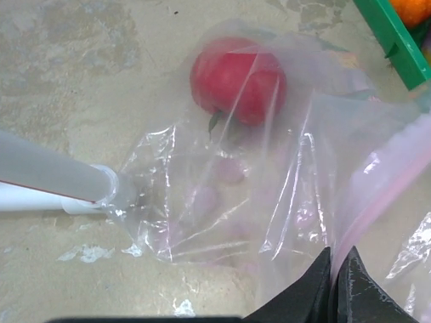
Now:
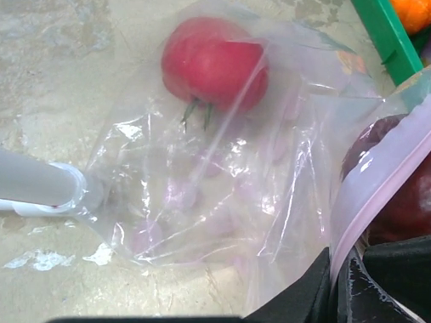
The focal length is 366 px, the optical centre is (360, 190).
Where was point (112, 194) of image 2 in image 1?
[141, 197]
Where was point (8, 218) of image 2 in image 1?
[59, 217]
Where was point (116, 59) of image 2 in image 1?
[144, 73]
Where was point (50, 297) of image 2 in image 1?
[95, 285]
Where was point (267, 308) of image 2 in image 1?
on the gripper
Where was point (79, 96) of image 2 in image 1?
[113, 108]
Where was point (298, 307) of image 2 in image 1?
on the gripper
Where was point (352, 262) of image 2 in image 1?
on the gripper
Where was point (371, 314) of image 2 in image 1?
on the gripper
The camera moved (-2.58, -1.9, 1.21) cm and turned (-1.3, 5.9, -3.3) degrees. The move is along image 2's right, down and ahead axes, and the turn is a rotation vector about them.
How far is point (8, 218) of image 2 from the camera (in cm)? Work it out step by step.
In image 1: (59, 217)
Lens distortion: too large to triangulate
Depth ≈ 26.4 cm
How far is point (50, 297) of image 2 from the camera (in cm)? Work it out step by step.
In image 1: (95, 285)
Lens distortion: too large to triangulate
Depth ≈ 26.6 cm
